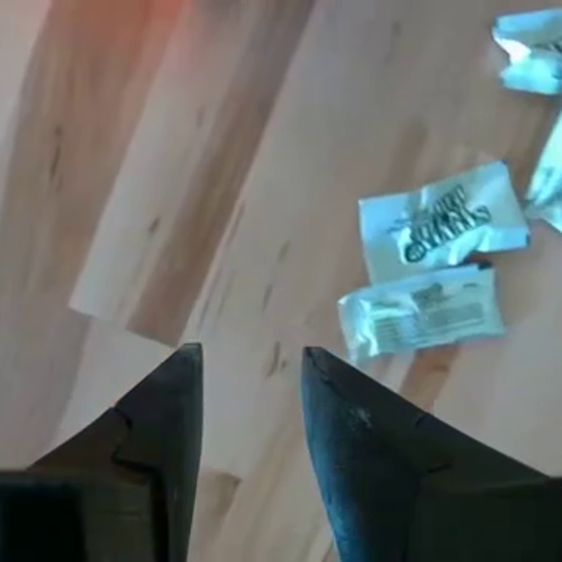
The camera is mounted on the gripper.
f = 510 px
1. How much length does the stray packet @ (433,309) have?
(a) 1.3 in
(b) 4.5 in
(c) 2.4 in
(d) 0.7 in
c
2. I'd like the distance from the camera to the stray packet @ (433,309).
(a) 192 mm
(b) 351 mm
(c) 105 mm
a
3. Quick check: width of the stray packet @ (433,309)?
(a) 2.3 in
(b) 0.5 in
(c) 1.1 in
c
